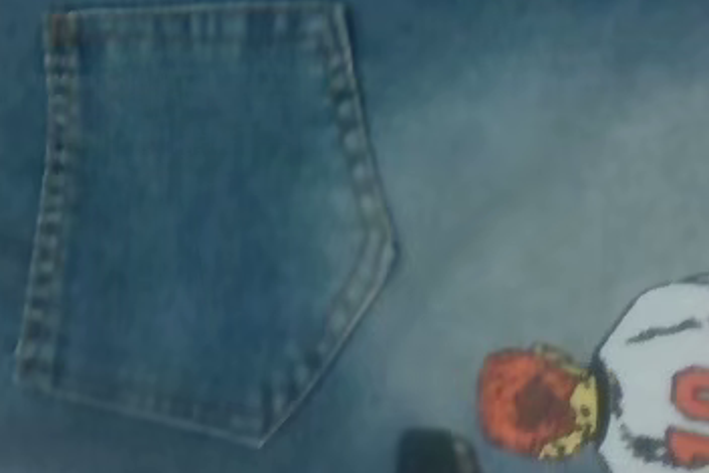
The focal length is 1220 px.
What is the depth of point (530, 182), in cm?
29.5
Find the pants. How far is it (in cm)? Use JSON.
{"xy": [486, 95], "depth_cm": 30.4}
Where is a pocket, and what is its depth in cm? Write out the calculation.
Position in the image: (202, 216)
Edges: (194, 432), (234, 1)
Span in pixels = sqrt((234 - 194)**2 + (432 - 1)**2) = 433 px
Real span ~ 12.4 cm
Distance from the camera = focal length * real span / span in pixels = 1220 * 12.4 / 433 = 34.9 cm
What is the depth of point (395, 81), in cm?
32.1
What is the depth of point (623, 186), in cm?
28.1
